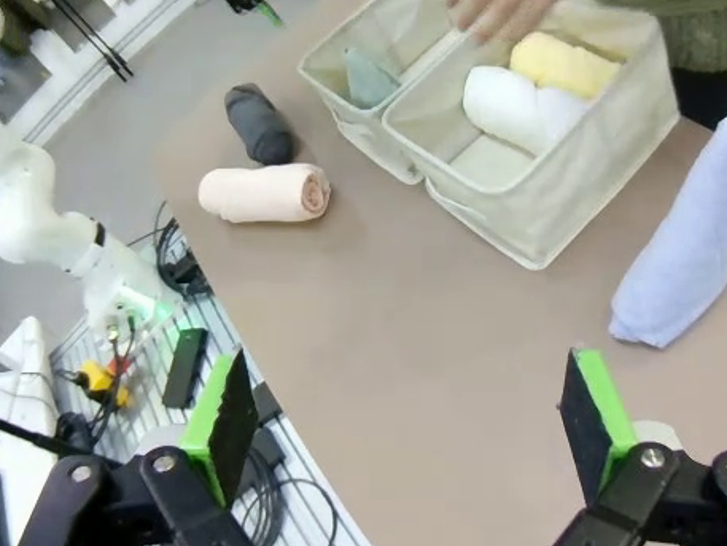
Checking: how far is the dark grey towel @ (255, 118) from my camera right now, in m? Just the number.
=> 0.916
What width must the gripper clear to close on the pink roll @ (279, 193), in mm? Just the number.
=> 75
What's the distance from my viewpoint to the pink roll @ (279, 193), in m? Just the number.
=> 0.780
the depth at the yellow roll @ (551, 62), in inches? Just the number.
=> 27.1
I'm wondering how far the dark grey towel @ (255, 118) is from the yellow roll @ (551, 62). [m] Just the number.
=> 0.481
